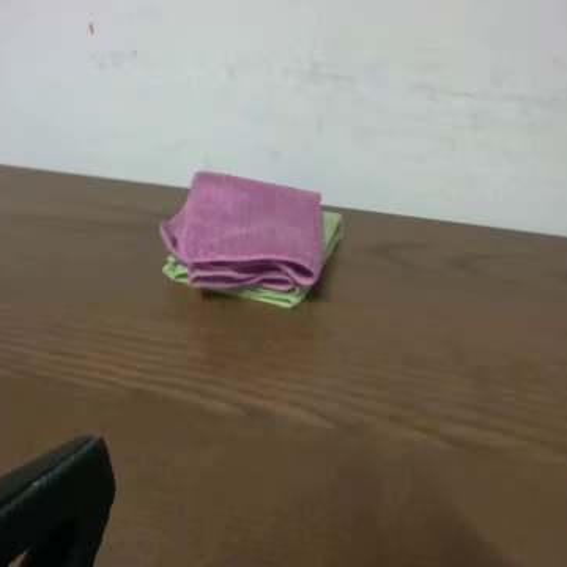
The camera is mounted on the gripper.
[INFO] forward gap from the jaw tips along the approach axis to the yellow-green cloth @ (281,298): 12in
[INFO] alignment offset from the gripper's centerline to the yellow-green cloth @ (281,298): 2in to the left and 5in down
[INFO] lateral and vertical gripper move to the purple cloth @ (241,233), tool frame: 3in to the left and 3in down
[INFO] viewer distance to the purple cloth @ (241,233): 17in
